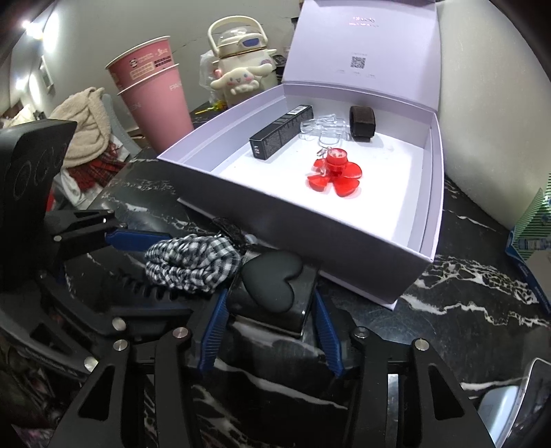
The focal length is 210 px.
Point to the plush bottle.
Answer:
(241, 75)

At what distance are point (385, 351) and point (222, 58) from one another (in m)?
0.39

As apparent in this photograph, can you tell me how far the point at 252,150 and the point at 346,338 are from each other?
0.21 meters

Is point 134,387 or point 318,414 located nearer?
point 134,387

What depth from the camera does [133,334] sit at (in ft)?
0.28

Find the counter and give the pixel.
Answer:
[465, 303]

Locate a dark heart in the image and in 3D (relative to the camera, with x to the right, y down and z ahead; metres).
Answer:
(276, 281), at (0.002, 0.022, 0.103)

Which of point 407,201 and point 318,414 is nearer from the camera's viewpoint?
point 318,414

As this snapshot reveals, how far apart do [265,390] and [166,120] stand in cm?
28.2

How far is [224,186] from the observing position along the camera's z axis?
0.13m

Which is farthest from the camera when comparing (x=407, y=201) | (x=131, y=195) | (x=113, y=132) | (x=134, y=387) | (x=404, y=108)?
(x=113, y=132)

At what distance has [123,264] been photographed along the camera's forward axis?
175 millimetres

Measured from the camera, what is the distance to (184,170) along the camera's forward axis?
151mm

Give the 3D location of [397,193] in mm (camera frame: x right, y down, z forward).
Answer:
(117, -39, 169)

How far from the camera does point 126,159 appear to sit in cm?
72.8

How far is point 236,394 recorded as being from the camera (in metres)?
0.10

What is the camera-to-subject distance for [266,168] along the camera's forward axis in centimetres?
21.7

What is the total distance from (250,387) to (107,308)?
150 mm

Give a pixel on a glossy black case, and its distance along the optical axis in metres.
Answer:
[276,310], 0.096 metres

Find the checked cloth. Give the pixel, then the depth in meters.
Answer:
(193, 265), 0.112 meters

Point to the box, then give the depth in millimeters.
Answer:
(276, 220), 125 millimeters

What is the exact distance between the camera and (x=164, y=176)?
0.838 feet

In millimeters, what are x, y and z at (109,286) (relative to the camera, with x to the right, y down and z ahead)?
(-161, 51, 162)
